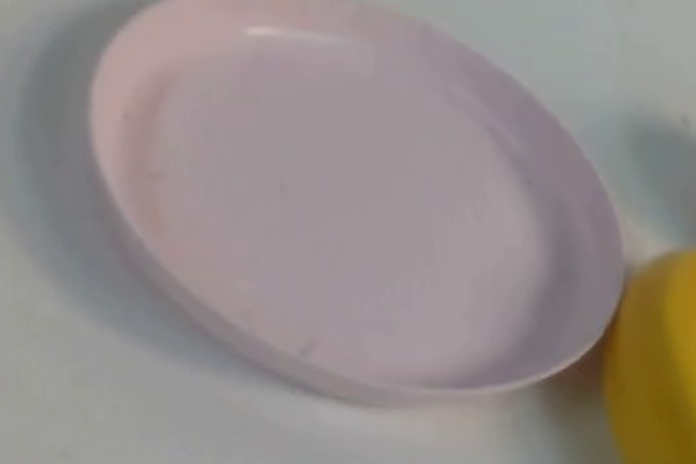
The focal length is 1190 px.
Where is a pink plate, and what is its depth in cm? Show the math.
Pixel: (359, 203)
Opposite edges: (106, 54), (593, 340)
Span in pixels = √((593 − 106)² + (340 − 54)²) = 565 px
Actual span ≈ 18.0 cm
Distance = focal length × actual span / span in pixels = 1190 × 18.0 / 565 = 37.9 cm
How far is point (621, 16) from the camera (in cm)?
57.5
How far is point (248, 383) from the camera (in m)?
0.34
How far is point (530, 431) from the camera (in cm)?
36.5
